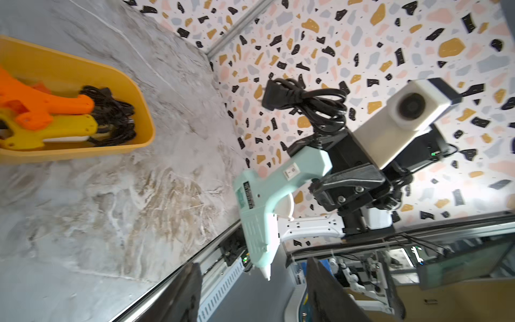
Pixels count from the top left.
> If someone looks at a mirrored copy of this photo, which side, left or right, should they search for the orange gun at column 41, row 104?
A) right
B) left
A
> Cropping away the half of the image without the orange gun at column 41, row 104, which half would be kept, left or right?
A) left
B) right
A
